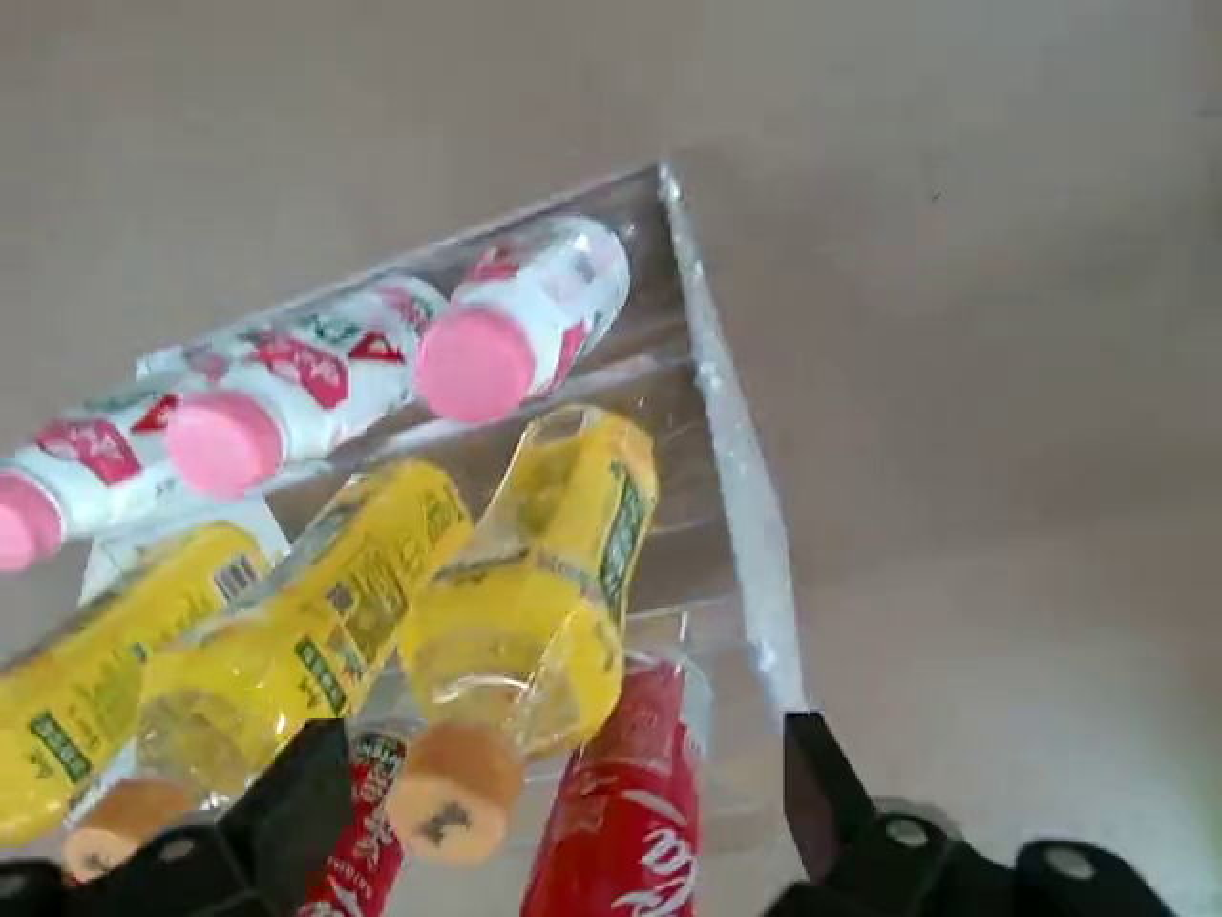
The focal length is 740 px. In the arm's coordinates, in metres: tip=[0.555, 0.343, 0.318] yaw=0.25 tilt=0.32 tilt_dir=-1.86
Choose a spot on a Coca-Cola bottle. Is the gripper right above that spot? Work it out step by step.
Coca-Cola bottle: at (623, 810)
Going straight down, the gripper lands at: (687, 353)
Gap right in the image ≈ 0.004 m
Gap up in the image ≈ -0.075 m
Image right, in the arm's axes = (cos(yaw), sin(yaw)) = (cos(0.25), sin(0.25)) = (0.969, 0.247)
Image up, in the arm's axes = (-sin(yaw), cos(yaw)) = (-0.247, 0.969)
Move = gap right × image right + gap up × image up = 0.004 × (0.969, 0.247) + (-0.075) × (-0.247, 0.969) = (0.022, -0.072) m
Goal = tip + move = (0.555, 0.343) + (0.022, -0.072) = (0.577, 0.271) m
Length of the move = √(0.022² + (-0.072)²) = 0.075 m
Lined up (within 0.02 m)? 0.075 ≥ 0.02, so no
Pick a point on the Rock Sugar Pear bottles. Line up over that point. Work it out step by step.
Rock Sugar Pear bottles: at (535, 572)
Going straight down, the gripper lands at: (687, 353)
Gap right in the image ≈ -0.024 m
Gap up in the image ≈ -0.002 m
Image right, in the arm's axes = (cos(yaw), sin(yaw)) = (cos(0.25), sin(0.25)) = (0.969, 0.247)
Image up, in the arm's axes = (-sin(yaw), cos(yaw)) = (-0.247, 0.969)
Move = gap right × image right + gap up × image up = -0.024 × (0.969, 0.247) + (-0.002) × (-0.247, 0.969) = (-0.023, -0.008) m
Goal = tip + move = (0.555, 0.343) + (-0.023, -0.008) = (0.532, 0.335) m
Length of the move = √((-0.023)² + (-0.008)²) = 0.024 m
Lined up before the move (within 0.02 m)? 0.024 ≥ 0.02, so no
